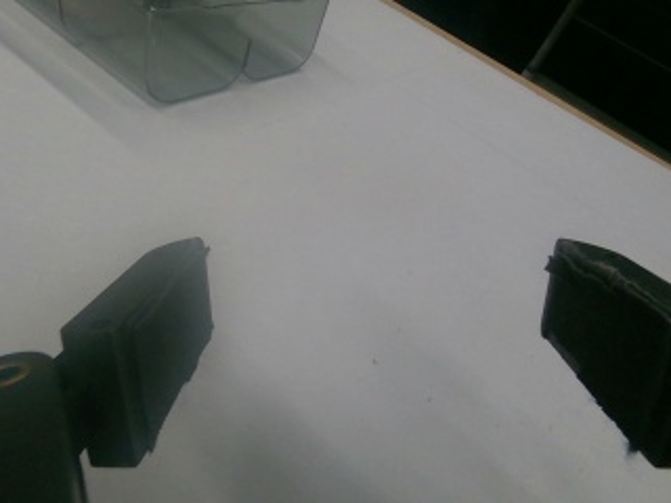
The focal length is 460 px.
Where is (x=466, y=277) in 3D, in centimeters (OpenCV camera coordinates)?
(5.6, 1.1, 19.4)

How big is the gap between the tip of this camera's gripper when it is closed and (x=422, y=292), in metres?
0.072

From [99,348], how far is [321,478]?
0.080m

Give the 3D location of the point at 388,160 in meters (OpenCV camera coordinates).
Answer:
(0.028, -0.048, 0.241)

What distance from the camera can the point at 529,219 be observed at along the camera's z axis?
0.246 metres

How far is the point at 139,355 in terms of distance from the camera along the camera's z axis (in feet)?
0.219

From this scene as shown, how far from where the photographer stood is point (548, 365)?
174 mm

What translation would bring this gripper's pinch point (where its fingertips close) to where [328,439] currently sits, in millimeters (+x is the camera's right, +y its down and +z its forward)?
(-12, 46, 16)

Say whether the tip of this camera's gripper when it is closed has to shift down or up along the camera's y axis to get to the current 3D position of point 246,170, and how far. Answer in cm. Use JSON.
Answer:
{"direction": "up", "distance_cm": 4.1}

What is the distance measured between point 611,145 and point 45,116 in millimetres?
391

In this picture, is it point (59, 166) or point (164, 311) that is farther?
point (59, 166)

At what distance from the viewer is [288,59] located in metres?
0.263

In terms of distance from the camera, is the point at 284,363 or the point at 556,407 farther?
the point at 556,407

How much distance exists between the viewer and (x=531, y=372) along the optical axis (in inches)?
6.64

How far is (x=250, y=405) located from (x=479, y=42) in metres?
1.709

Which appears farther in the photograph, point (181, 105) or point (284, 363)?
point (181, 105)

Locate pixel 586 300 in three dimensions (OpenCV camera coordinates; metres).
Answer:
(0.047, 0.009, 0.084)

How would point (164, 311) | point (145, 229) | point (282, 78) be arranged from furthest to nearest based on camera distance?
point (282, 78) > point (145, 229) > point (164, 311)

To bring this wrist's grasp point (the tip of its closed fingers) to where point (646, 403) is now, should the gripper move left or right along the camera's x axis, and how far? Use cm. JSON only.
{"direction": "right", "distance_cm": 3.9}

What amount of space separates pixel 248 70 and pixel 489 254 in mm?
156

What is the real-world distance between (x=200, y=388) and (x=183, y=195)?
7.9 centimetres

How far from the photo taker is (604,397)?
80 mm

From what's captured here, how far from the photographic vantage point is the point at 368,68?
32.0cm

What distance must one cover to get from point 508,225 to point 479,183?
1.31 inches

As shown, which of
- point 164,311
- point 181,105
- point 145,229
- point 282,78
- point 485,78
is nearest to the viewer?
point 164,311

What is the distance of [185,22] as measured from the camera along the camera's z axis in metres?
0.189

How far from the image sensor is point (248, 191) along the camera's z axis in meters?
0.189
